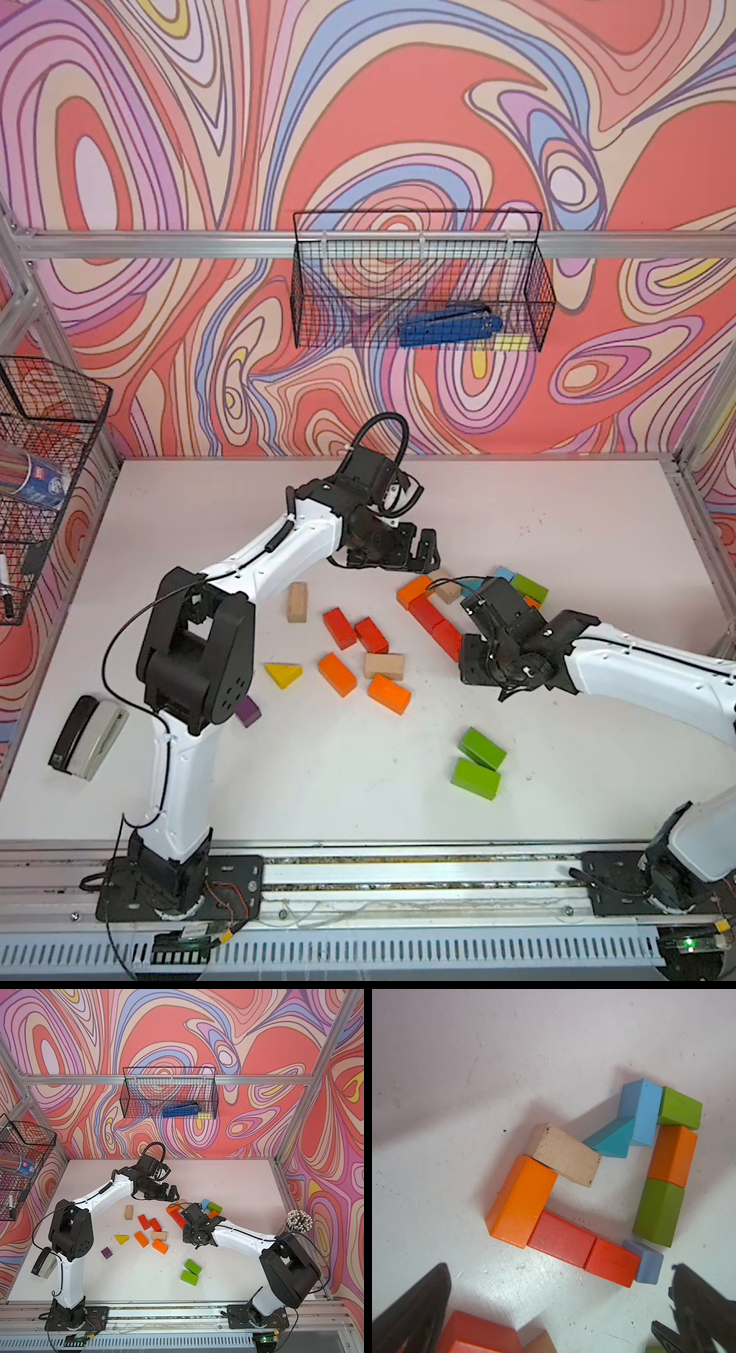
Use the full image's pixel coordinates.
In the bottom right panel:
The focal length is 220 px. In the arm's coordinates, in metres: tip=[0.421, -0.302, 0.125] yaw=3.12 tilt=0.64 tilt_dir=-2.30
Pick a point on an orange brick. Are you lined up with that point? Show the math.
Orange brick: pixel (673, 1156)
Spot straight below the gripper: (512, 1223)
Gap right in the image ≈ 0.173 m
Gap up in the image ≈ 0.044 m
Image right, in the arm's axes = (cos(yaw), sin(yaw)) = (cos(3.12), sin(3.12)) = (-1.000, 0.022)
Image up, in the arm's axes = (-sin(yaw), cos(yaw)) = (-0.022, -1.000)
Move = gap right × image right + gap up × image up = 0.173 × (-1.000, 0.022) + 0.044 × (-0.022, -1.000) = (-0.174, -0.040) m
New position = tip + move = (0.421, -0.302) + (-0.174, -0.040) = (0.247, -0.342) m
Distance to move = √((-0.174)² + (-0.040)²) = 0.179 m
Lined up (within 0.02 m)? 0.179 ≥ 0.02, so no
